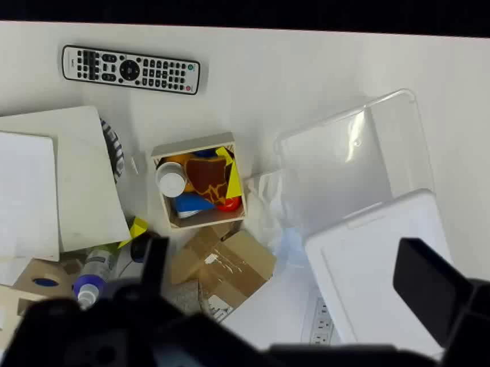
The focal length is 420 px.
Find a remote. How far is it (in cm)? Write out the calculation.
Location: (98, 66)
Endpoints: (62, 61), (198, 78)
Span in pixels = √((198 − 62)² + (78 − 61)²) = 137 px
True span ≈ 20.4 cm
Distance = focal length × true span / span in pixels = 420 × 20.4 / 137 = 62.5 cm
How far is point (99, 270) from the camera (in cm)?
66.0
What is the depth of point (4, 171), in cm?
66.0
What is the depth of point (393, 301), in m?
0.68
